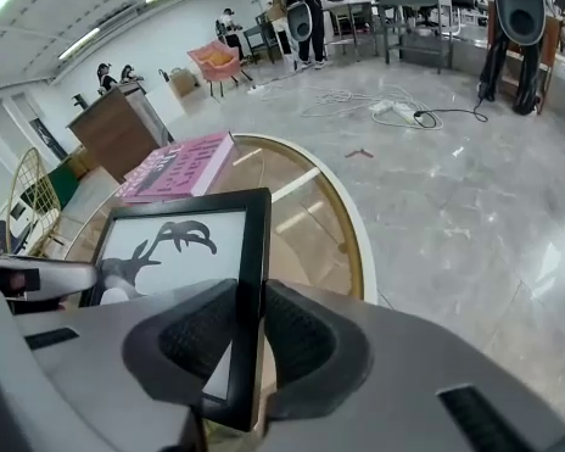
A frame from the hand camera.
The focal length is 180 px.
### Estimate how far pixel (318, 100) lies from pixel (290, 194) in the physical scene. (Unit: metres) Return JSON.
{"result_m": 1.48}

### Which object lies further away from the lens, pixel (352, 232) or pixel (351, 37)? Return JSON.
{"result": "pixel (351, 37)"}

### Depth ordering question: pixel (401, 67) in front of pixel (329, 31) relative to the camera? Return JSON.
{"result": true}

